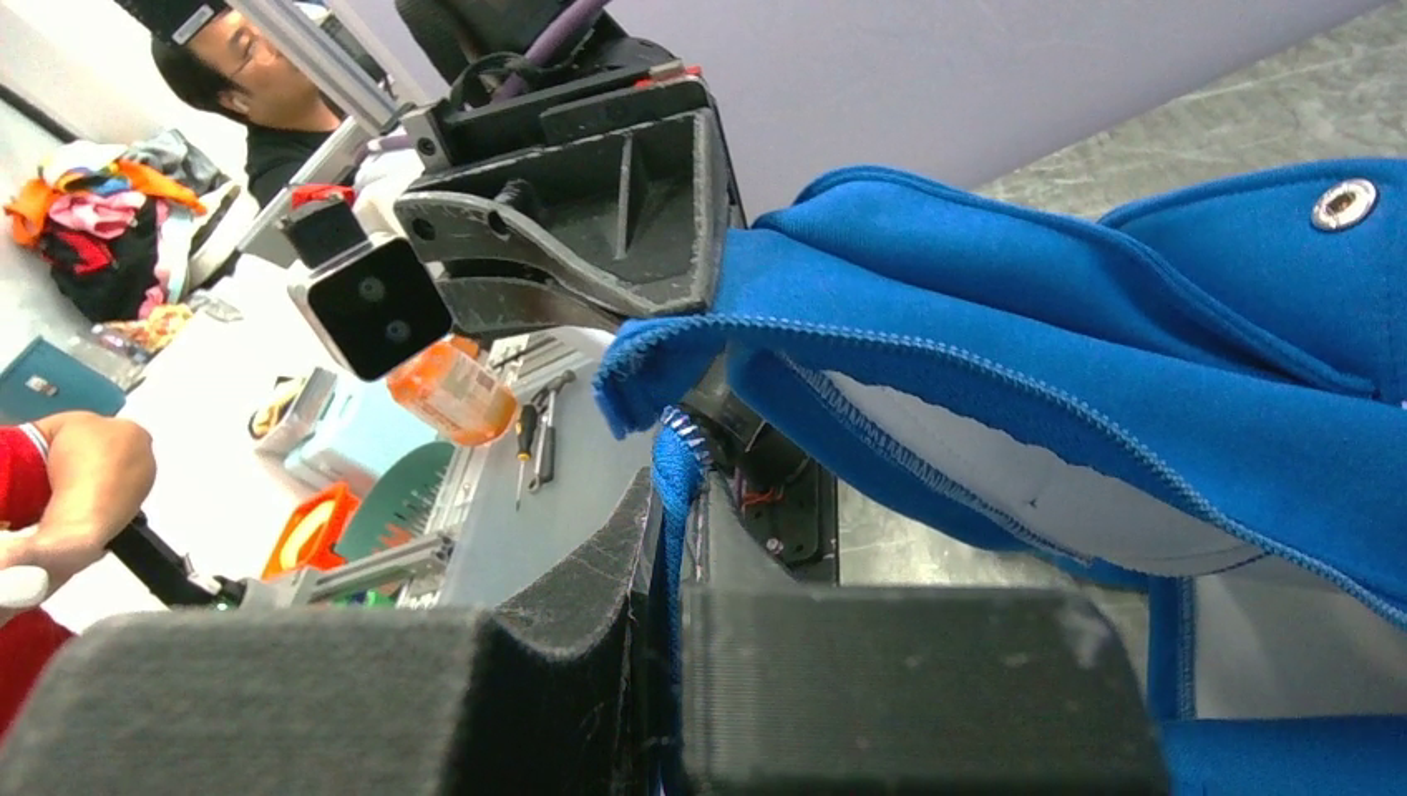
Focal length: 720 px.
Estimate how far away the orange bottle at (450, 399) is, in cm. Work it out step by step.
Physical size ≈ 10.0 cm
Edges: (423, 420), (489, 372)
Size in the image = √((489 - 423)² + (420 - 372)²) = 82 px
Distance = focal length · physical size / size in the image = 720 · 10.0 / 82 = 87.8 cm
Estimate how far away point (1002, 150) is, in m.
0.69
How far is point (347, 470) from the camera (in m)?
2.44
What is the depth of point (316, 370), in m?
2.50
